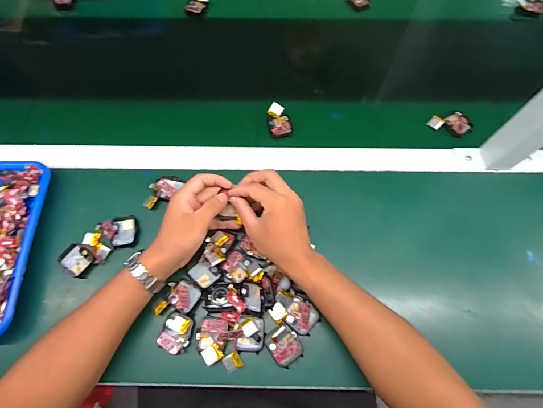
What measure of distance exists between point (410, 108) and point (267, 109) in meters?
0.244

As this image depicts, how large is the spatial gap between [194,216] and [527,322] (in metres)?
0.448

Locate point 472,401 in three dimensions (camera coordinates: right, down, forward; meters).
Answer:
(0.201, 0.197, 0.321)

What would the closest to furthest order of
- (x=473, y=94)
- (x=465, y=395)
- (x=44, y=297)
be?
(x=465, y=395) → (x=44, y=297) → (x=473, y=94)

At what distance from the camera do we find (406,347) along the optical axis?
33.7 cm

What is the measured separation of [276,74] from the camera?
3.867ft

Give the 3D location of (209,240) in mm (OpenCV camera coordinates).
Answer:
(-88, 51, 452)

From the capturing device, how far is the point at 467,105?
1.782ft

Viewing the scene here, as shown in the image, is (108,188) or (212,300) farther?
(108,188)

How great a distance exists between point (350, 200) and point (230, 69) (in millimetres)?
906

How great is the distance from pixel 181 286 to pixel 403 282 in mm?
307

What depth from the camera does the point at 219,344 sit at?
39.8 centimetres

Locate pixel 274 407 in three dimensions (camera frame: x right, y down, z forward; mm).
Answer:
(5, 380, 600)

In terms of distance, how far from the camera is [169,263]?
0.399 m

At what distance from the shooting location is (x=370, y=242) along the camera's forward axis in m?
0.474

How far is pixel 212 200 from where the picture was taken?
42.2cm

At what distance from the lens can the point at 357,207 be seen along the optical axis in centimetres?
48.5

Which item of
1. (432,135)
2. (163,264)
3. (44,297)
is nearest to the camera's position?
(163,264)

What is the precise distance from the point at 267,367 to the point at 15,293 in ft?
1.097

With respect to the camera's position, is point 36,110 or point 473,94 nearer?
point 36,110

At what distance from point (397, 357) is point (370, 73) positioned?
2.885 ft

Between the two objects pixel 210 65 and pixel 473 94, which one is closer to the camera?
pixel 473 94

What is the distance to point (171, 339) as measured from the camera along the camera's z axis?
0.400 m
